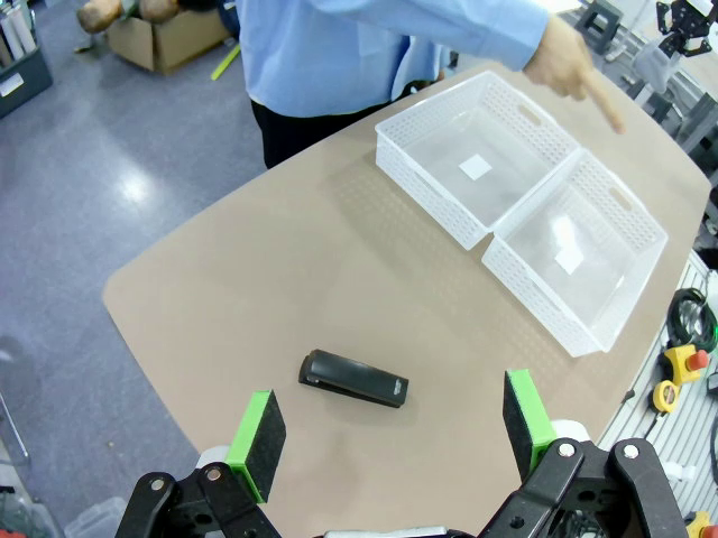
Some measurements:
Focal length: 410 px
Assess if pixel (657, 235) is at a larger distance from the camera than pixel (163, 304).
Yes.
Can you tell if the stapler at (353, 380) is more than 20 centimetres away from the camera?
Yes.
checking depth order, pixel (132, 148) or pixel (38, 378) nearer the camera? Tell me briefly.
From the camera's viewpoint, the closer of pixel (132, 148) and pixel (38, 378) is pixel (38, 378).
